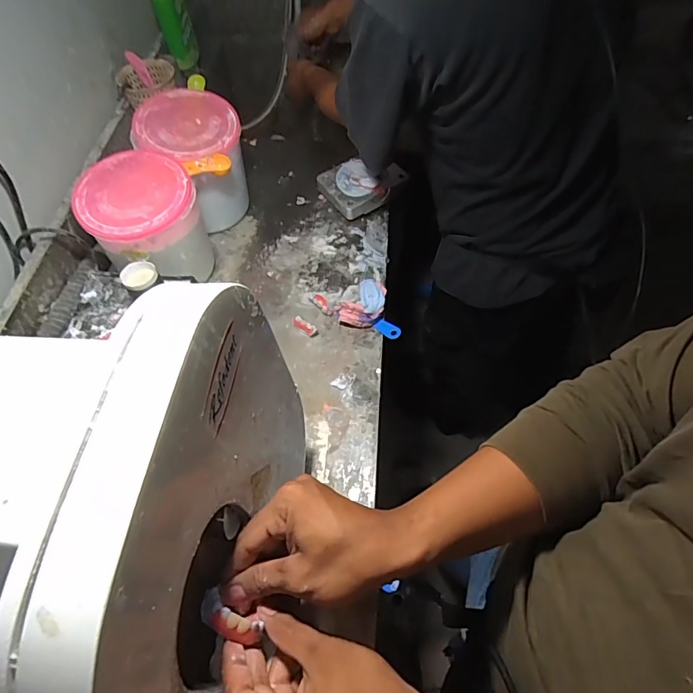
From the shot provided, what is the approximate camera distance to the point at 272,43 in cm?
111.1

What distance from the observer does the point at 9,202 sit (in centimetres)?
61.1

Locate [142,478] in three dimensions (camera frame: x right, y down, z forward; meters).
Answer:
(-0.097, 0.063, 0.218)

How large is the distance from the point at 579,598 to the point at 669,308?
113.0cm

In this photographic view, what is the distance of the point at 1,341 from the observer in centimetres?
36.5

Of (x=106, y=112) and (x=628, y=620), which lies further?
(x=106, y=112)

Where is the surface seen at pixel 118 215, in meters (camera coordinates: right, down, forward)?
(-0.302, -0.173, 0.605)

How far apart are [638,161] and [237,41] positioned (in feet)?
3.116

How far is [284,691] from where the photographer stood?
30.8 cm

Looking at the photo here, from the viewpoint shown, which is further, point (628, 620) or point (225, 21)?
point (225, 21)

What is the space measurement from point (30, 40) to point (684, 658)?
976mm

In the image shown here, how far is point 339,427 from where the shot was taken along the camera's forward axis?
61.8 centimetres

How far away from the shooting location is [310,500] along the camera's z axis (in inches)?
12.88

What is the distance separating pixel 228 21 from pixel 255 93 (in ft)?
0.532

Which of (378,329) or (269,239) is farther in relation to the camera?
(269,239)

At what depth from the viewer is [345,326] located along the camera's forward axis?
695 millimetres

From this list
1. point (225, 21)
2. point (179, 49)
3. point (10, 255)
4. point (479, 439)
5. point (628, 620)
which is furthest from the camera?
point (479, 439)

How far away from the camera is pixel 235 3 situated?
109.8 centimetres

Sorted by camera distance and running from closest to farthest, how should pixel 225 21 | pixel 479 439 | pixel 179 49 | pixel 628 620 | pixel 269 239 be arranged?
pixel 628 620 → pixel 269 239 → pixel 179 49 → pixel 225 21 → pixel 479 439

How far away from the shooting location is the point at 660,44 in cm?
85.8

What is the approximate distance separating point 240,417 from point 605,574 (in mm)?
277

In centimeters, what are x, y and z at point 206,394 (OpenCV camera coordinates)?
(-8.5, 2.9, 28.0)

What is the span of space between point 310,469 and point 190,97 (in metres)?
0.593
